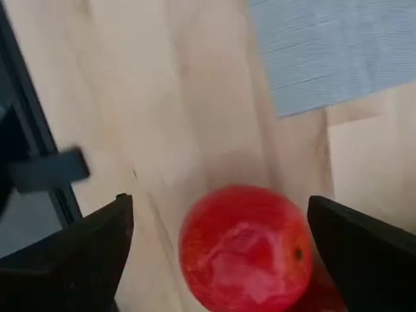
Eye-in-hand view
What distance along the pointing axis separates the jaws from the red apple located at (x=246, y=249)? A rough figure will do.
1 inch

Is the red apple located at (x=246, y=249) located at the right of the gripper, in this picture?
yes

